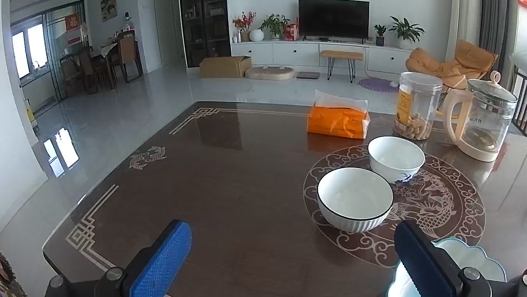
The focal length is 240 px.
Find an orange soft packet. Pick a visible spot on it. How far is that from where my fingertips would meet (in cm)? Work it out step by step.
Where the fingertips would meet: at (291, 215), depth ≈ 13.1 cm
Orange soft packet: at (338, 121), depth ≈ 57.1 cm
Forward = object depth - fingertip depth = 57.1 - 13.1 = 44.0 cm
Right of the fingertips ≈ 11.2 cm
Down from the fingertips ≈ -10.7 cm
Total distance = √(forward² + right² + down²) = √(44.0² + 11.2² + (-10.7)²) = 46.6 cm
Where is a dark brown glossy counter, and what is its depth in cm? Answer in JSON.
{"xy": [225, 196], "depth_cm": 42.0}
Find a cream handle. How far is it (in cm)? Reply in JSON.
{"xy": [453, 115], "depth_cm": 53.6}
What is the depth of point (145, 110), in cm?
228.1
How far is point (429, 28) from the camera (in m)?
2.323
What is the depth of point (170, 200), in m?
0.407
